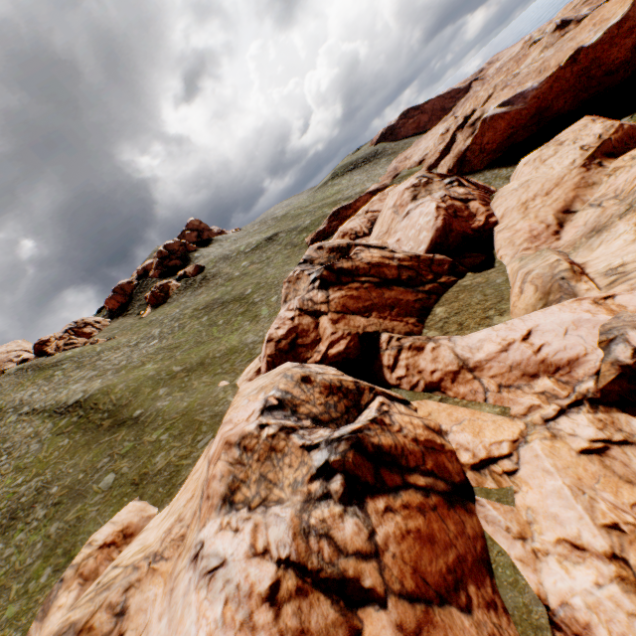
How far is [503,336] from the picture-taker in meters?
16.6

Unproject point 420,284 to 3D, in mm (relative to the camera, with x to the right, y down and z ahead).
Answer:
(7838, -2537, 24234)

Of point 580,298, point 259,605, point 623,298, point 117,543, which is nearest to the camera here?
point 259,605

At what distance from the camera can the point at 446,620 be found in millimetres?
8328

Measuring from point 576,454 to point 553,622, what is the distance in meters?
5.25

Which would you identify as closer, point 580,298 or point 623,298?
point 623,298

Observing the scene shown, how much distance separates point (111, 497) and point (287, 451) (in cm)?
1817

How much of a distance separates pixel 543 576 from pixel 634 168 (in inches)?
995

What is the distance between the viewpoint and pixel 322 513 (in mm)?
9539

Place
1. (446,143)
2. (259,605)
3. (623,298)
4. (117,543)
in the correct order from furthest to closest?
(446,143), (117,543), (623,298), (259,605)

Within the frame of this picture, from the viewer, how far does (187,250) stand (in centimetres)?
6962

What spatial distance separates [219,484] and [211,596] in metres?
3.69

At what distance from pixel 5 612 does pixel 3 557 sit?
485 cm

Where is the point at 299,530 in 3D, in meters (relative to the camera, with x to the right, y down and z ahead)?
(-0.53, 6.10, 9.15)

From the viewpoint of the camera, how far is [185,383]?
30312 mm

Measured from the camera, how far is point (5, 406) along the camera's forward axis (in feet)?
128

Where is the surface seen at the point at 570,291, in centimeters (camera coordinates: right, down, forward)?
(1259, -131, 1584)

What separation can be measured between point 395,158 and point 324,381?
68218 mm

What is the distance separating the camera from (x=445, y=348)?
59.2 ft

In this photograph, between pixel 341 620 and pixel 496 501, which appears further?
pixel 496 501

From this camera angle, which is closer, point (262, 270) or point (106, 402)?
point (106, 402)

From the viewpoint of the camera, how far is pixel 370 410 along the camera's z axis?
14.3m

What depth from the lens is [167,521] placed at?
50.7ft
